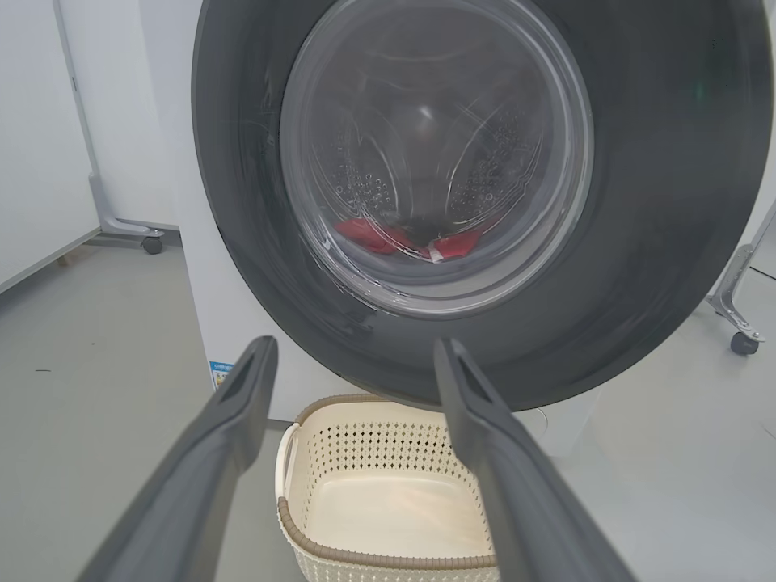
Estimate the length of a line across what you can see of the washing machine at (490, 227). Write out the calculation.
Physical size ≈ 54.2 cm
Edge pixels: (181, 227), (742, 227)
Size in pixels = 742 - 181 = 561 px
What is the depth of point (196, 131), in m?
0.416
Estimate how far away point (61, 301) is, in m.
1.006
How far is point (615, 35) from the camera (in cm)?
30.8
